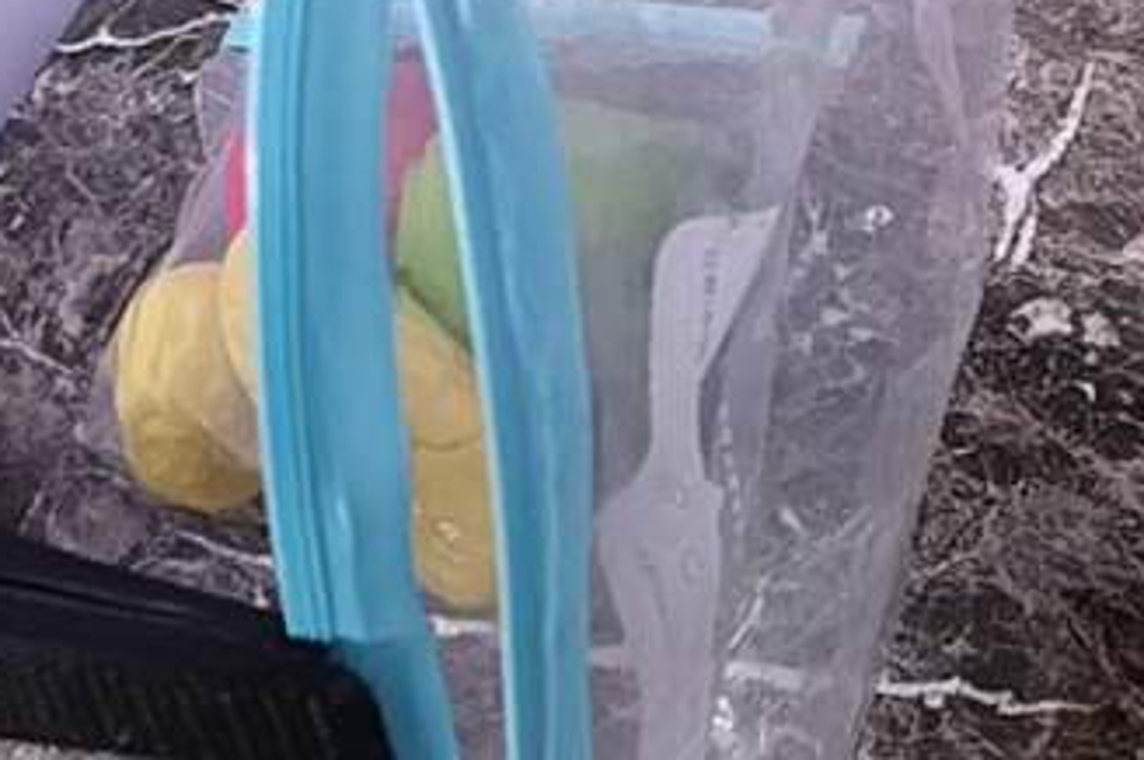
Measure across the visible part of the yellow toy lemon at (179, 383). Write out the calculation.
Physical size ≈ 6.6 cm
Opposite edges: (158, 277), (205, 510)
Apparent size = √((205 − 158)² + (510 − 277)²) = 238 px
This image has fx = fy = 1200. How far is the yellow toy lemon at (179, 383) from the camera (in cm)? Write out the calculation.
Distance = focal length × physical size ÷ apparent size = 1200 × 6.6 ÷ 238 = 33.3 cm
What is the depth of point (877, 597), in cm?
27.9
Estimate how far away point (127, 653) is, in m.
0.094
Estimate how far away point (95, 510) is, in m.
0.406
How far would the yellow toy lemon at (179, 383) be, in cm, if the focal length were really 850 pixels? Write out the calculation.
Distance = focal length × physical size ÷ apparent size = 850 × 6.6 ÷ 238 = 23.6 cm
